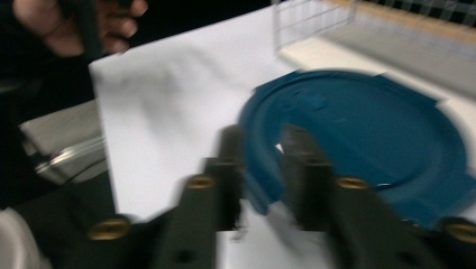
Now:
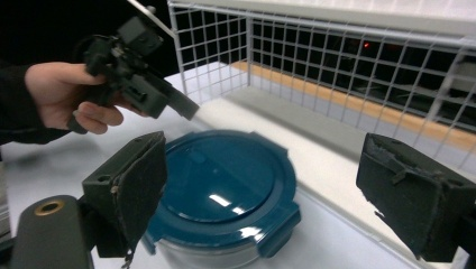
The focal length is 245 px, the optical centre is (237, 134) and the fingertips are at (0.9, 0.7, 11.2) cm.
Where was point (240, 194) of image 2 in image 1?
[383, 154]
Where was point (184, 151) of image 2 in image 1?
[293, 93]
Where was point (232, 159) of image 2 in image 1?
[361, 107]
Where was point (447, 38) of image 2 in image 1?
out of view
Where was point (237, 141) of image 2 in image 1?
[362, 85]
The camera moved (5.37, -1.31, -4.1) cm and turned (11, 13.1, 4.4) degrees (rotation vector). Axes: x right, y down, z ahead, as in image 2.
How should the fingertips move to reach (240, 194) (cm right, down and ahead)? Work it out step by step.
In image 1: (383, 154)
Lens distortion: small
Without the rotation = (383, 154) rotated by (-11, -13.1, -4.4) degrees = (321, 190)
Disparity in x = 321 - 240 = 81 px
Pixels from centre = 321 - 237 = 84 px
Depth = (focal length * move right - pixels from centre * move ahead) / disparity = (245 * 5.37 - 84 * (-4.1)) / 81 = (1315.65 - (-344.4)) / 81 = 1660.05 / 81 = 20.5 cm
Right of the camera = (x - centre x) * depth / focal length = (240 - 237) * 20.5 / 245 = 0.3 cm
Down from the camera = (y - centre y) * depth / focal length = (194 - 134) * 20.5 / 245 = 5.0 cm
From the fingertips = (right, down, depth) - fingertips = (0.3, 5.0, 20.5) - (0.9, 0.7, 11.2) = (-0.6, 4.3, 9.3) cm
Would the fingertips close on that exact spot? no
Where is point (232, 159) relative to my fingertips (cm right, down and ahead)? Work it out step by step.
In image 1: (361, 107)
Lens distortion: small
Without the rotation = (361, 107) rotated by (-11, -13.1, -4.4) degrees = (296, 148)
Disparity in x = 296 - 232 = 64 px
Pixels from centre = 296 - 237 = 59 px
Depth = (focal length * move right - pixels from centre * move ahead) / disparity = (245 * 5.37 - 59 * (-4.1)) / 64 = (1315.65 - (-241.9)) / 64 = 1557.55 / 64 = 24.3 cm
Right of the camera = (x - centre x) * depth / focal length = (232 - 237) * 24.3 / 245 = -0.5 cm
Down from the camera = (y - centre y) * depth / focal length = (159 - 134) * 24.3 / 245 = 2.5 cm
From the fingertips = (right, down, depth) - fingertips = (-0.5, 2.5, 24.3) - (0.9, 0.7, 11.2) = (-1.4, 1.8, 13.1) cm
Would the fingertips close on that exact spot? no
